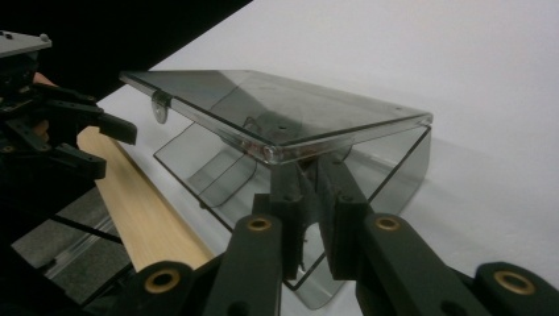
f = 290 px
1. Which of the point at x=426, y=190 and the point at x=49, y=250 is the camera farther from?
The point at x=49, y=250 is more distant.
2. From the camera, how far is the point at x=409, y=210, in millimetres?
Maybe 186 millimeters.
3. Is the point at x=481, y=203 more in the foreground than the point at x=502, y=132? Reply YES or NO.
YES.
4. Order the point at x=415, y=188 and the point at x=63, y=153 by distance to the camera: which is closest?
I'd say the point at x=415, y=188.
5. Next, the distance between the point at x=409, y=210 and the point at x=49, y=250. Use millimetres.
I get 1759 millimeters.
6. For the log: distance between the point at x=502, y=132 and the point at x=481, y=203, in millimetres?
I get 63 millimeters.
